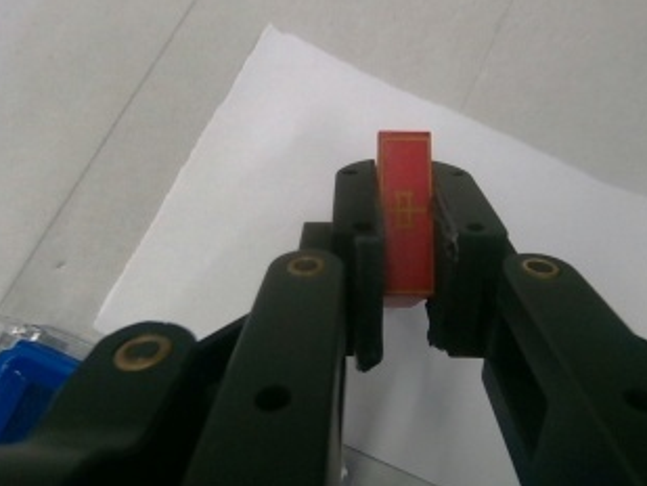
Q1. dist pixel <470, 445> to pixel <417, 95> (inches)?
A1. roughly 4.1in

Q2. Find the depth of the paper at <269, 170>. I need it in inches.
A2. roughly 5.3in

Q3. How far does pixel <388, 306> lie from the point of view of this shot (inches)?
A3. roughly 4.7in

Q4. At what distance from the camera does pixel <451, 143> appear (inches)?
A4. roughly 5.4in

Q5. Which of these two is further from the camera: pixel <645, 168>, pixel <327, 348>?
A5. pixel <645, 168>

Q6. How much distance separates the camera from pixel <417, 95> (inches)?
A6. roughly 5.5in

